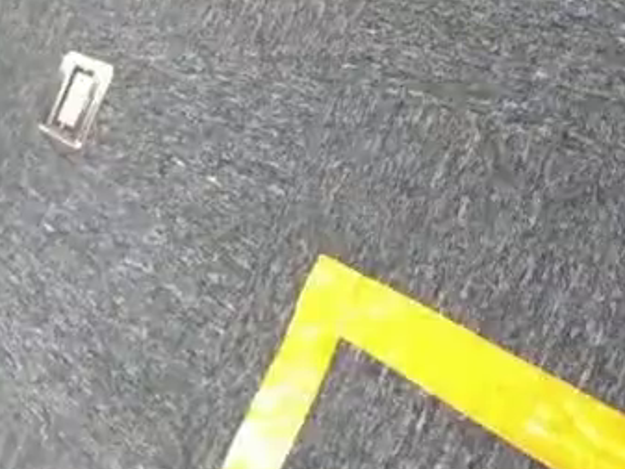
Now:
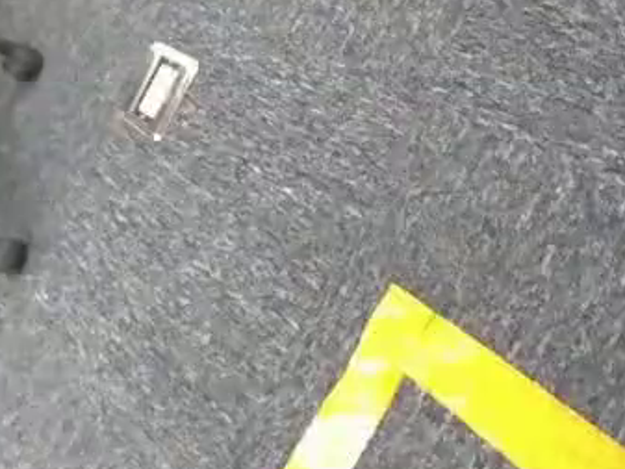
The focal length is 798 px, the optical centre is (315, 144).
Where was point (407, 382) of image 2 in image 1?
[342, 344]
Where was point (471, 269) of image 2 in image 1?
[394, 229]
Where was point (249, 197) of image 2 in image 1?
[175, 190]
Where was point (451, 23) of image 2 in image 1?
[355, 2]
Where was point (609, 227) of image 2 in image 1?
[515, 173]
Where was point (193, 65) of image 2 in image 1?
[108, 70]
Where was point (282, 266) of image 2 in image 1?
[213, 251]
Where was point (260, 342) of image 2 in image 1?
[198, 327]
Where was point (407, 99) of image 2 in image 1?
[319, 78]
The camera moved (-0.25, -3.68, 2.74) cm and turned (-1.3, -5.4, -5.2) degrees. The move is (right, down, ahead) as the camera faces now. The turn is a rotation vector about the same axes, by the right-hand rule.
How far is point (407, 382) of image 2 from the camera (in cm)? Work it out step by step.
Same point in image 1: (342, 344)
Lens distortion: small
Corrected for the turn = (342, 344) rotated by (1.3, 5.4, 5.2) degrees = (400, 331)
Parallax in y = 331 - 382 = -51 px
Pixels from centre = 331 - 144 = 187 px
Depth = (focal length * move down - pixels from centre * move ahead) / parallax = (798 * (-3.68) - 187 * 2.74) / (-51) = (-2936.64 - 512.38) / (-51) = -3449.02 / (-51) = 67.6 cm
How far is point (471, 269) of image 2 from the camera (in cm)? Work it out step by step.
Same point in image 1: (394, 229)
Lens distortion: small
Corrected for the turn = (394, 229) rotated by (1.3, 5.4, 5.2) degrees = (463, 222)
Parallax in y = 222 - 269 = -47 px
Pixels from centre = 222 - 144 = 78 px
Depth = (focal length * move down - pixels from centre * move ahead) / parallax = (798 * (-3.68) - 78 * 2.74) / (-47) = (-2936.64 - 213.72) / (-47) = -3150.36 / (-47) = 67.0 cm
